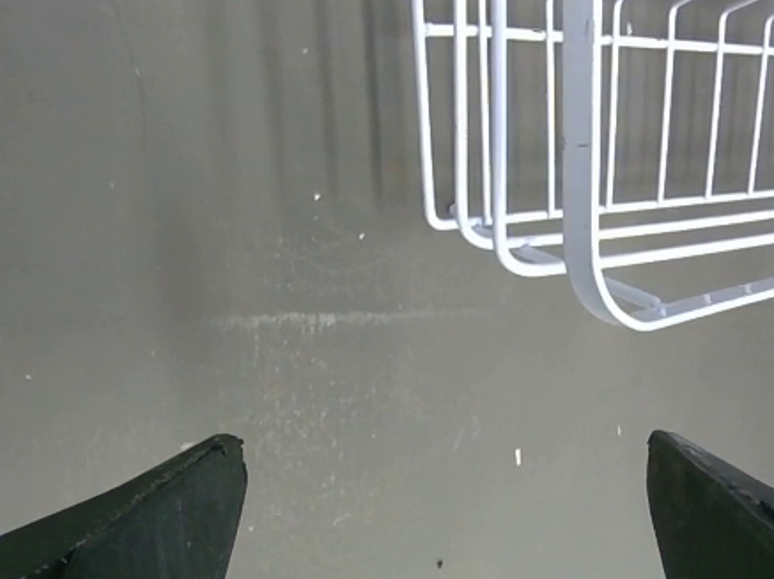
Measured against the claw, the rack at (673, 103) lies right.
